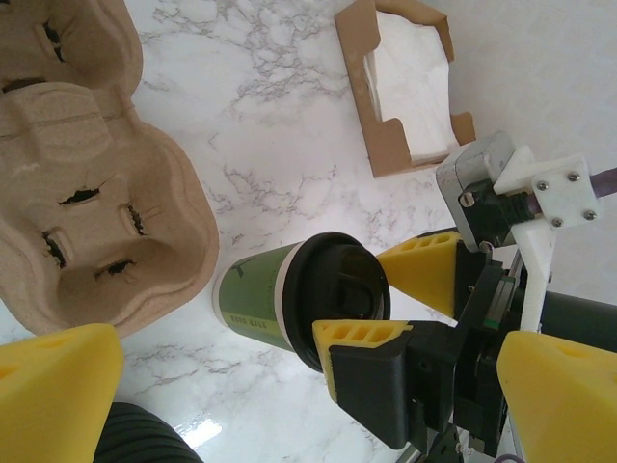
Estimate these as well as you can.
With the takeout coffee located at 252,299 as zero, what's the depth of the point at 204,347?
5.0 cm

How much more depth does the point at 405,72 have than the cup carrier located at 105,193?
27.4 cm

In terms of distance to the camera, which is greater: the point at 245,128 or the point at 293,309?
The point at 245,128

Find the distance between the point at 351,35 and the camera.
44.8 cm

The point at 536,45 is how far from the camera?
55.3 cm

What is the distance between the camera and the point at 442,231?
24.6 cm

